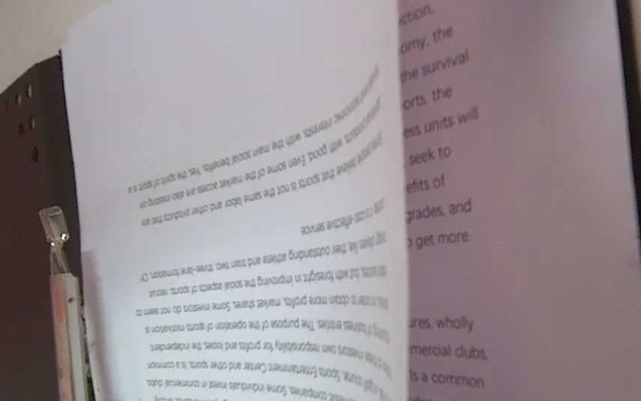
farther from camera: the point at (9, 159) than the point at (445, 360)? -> yes
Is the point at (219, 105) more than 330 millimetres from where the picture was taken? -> no
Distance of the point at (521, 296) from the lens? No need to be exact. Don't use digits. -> one hundred six millimetres
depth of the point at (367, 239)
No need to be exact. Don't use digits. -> one hundred thirty-four millimetres
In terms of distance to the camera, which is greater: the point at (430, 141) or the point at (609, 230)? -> the point at (430, 141)
